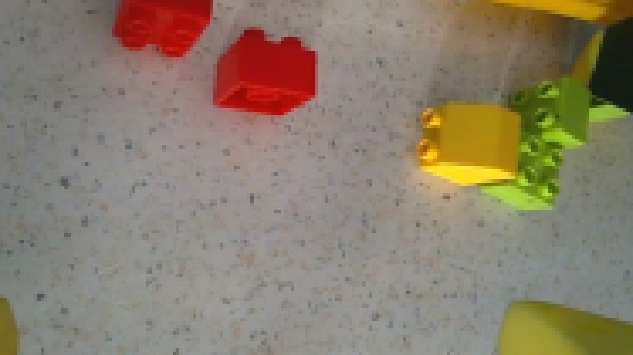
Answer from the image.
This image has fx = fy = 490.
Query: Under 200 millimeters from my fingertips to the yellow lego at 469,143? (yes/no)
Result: yes
